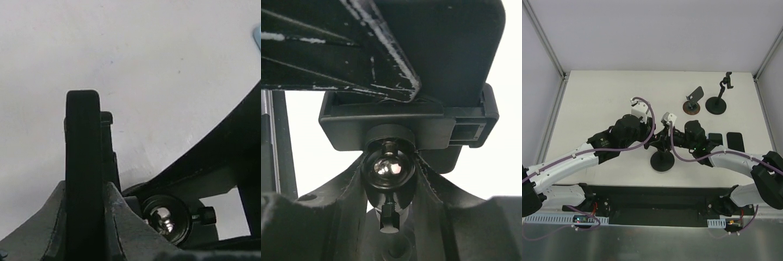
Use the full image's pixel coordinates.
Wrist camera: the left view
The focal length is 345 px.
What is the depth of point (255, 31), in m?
0.404
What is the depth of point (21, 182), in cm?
34.0
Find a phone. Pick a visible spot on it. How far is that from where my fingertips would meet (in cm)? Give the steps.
Where the fingertips would meet: pixel (87, 188), depth ≈ 14.9 cm
Phone: pixel (83, 135), depth ≈ 11.7 cm
Forward = object depth - fingertip depth = 11.7 - 14.9 = -3.2 cm
Right of the fingertips ≈ -0.1 cm
Down from the fingertips ≈ -2.2 cm
Total distance = sqrt(forward^2 + right^2 + down^2) = sqrt((-3.2)^2 + (-0.1)^2 + (-2.2)^2) = 3.9 cm
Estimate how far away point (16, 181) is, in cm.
34.0
